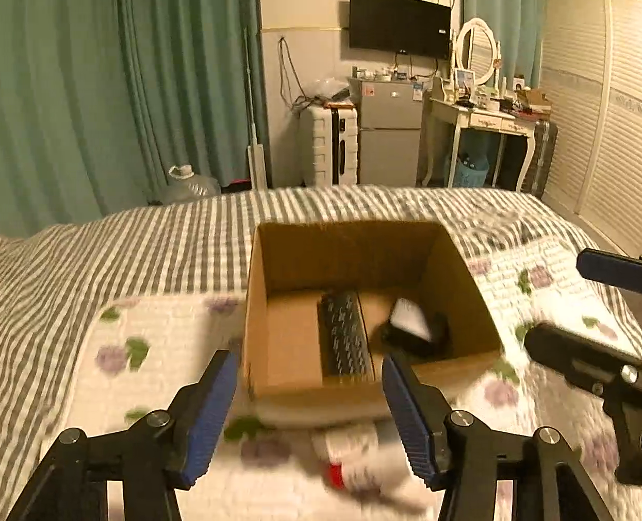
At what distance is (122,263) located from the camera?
42.0 cm

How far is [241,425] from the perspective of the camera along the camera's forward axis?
277mm

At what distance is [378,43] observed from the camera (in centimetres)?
170.1

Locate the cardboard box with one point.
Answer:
[257, 331]

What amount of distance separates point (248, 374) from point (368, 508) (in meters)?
0.180

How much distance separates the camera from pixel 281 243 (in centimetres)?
35.0

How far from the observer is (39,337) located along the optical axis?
275 mm

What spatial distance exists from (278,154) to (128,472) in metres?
2.262

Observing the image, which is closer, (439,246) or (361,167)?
(439,246)

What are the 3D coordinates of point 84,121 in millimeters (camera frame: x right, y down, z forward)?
(-1150, -709, 1136)

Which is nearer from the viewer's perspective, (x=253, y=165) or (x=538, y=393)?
(x=538, y=393)

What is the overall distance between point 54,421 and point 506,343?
538 millimetres

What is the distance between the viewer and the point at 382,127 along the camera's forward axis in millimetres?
1742

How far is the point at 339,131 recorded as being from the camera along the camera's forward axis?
1689 millimetres

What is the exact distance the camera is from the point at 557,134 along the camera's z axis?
1.810 m

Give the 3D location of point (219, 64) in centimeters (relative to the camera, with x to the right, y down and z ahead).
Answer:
(-65.4, -131.3, 174.3)

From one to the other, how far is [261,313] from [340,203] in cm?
29.0

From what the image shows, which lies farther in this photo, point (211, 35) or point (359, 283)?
point (211, 35)
